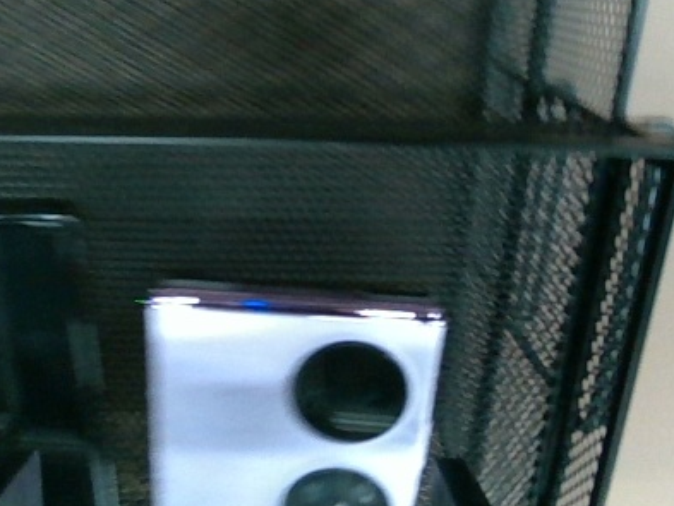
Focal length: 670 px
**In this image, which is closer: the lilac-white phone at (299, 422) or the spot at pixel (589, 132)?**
The spot at pixel (589, 132).

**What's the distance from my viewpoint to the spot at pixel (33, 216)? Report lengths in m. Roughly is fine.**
0.16 m.

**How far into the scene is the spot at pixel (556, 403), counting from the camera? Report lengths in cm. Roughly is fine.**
21 cm.

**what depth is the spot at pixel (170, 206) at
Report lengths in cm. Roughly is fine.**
30 cm.

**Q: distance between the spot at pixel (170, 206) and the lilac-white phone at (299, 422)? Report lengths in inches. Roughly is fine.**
6 in.

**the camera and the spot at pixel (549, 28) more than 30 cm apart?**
No.

